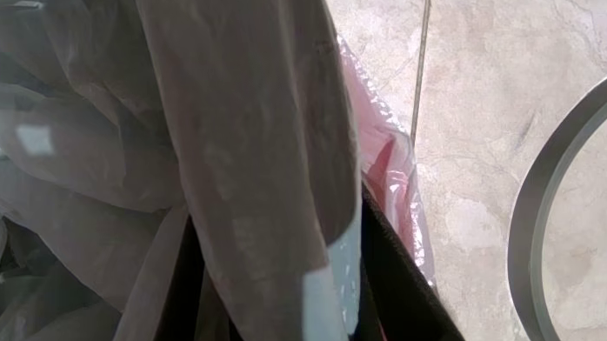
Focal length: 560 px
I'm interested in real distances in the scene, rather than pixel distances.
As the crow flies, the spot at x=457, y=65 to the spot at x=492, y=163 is 58 millimeters.
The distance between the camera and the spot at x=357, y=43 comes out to 308 millimeters.
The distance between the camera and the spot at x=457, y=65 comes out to 318 millimeters.
